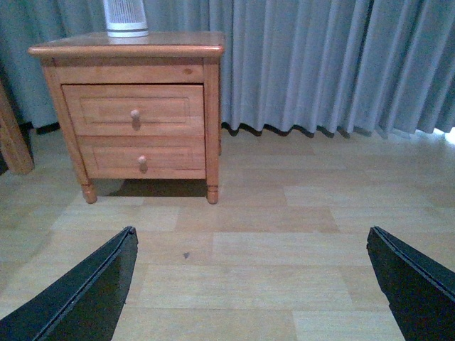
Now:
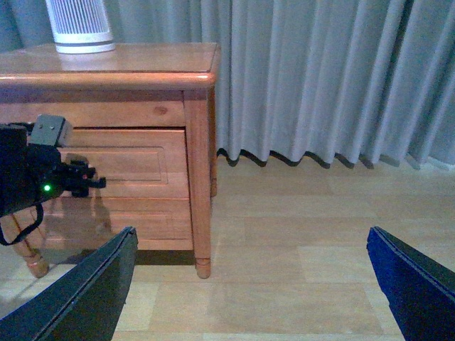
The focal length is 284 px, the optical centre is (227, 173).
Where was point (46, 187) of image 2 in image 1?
moved
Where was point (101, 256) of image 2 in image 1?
on the gripper
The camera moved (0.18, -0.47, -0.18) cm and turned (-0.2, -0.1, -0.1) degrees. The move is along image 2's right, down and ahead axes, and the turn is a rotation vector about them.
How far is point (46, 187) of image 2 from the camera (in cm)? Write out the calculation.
Match in image 1: it moved, so can't triangulate
Estimated depth ~ 33.4 cm
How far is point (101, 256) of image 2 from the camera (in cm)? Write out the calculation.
Match in image 1: it moves with the camera, so can't triangulate
Estimated depth ~ 8.2 cm
